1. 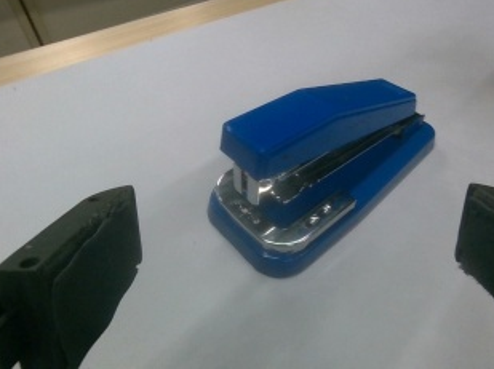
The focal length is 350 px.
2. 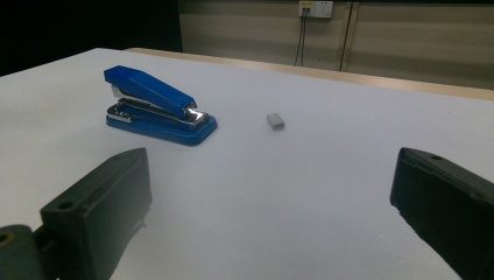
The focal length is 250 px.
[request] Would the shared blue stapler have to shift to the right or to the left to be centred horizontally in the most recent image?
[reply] Right
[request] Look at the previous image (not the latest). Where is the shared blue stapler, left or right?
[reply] Right
